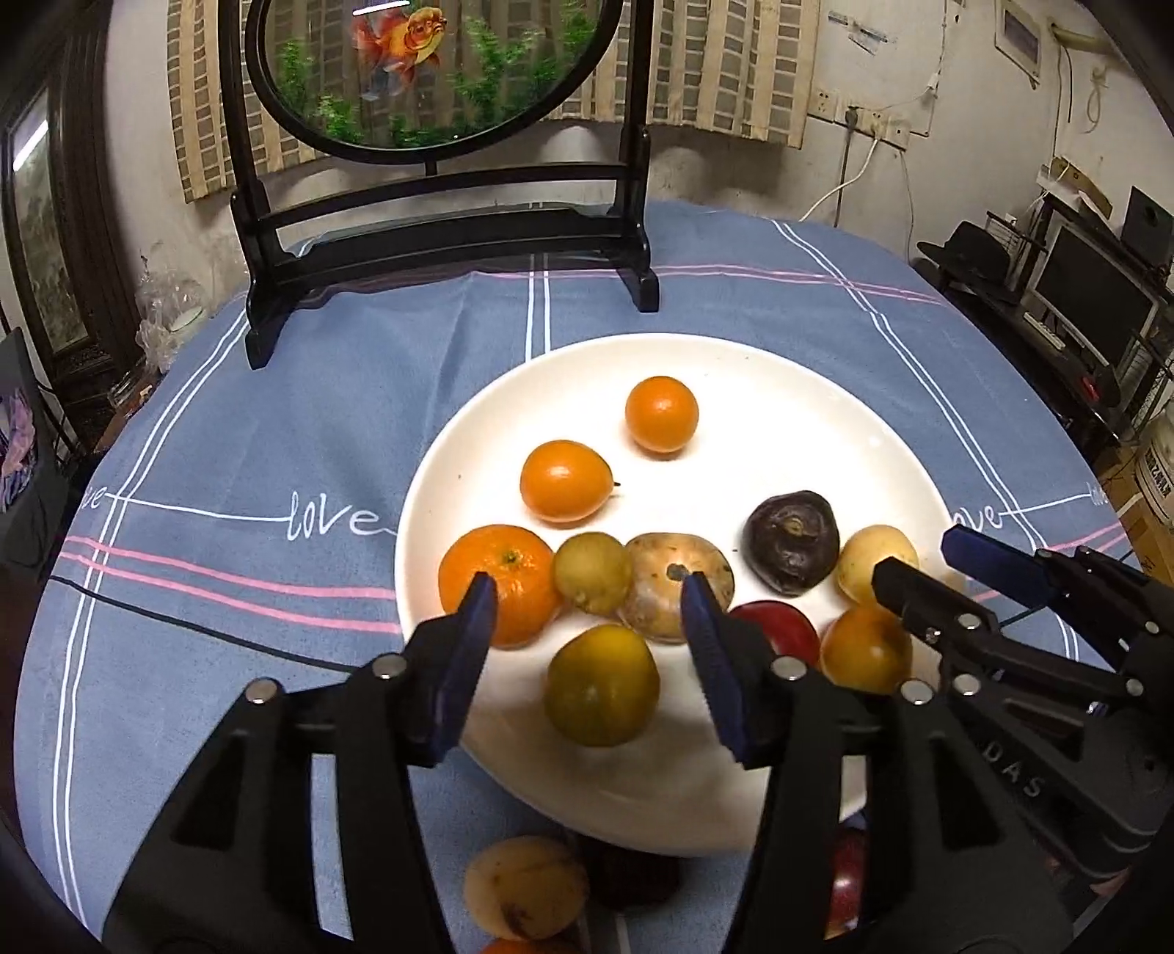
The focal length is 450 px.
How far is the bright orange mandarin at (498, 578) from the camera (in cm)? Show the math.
Actual size: about 4.2 cm
Edge pixels: (451, 546), (552, 616)
Size in the image = sqrt((552 - 451)^2 + (616 - 546)^2) = 123 px
Depth = focal length * actual size / size in the image = 450 * 4.2 / 123 = 15.4 cm
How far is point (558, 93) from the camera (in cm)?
26.5
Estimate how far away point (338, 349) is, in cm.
29.7
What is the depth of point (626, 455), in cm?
23.0
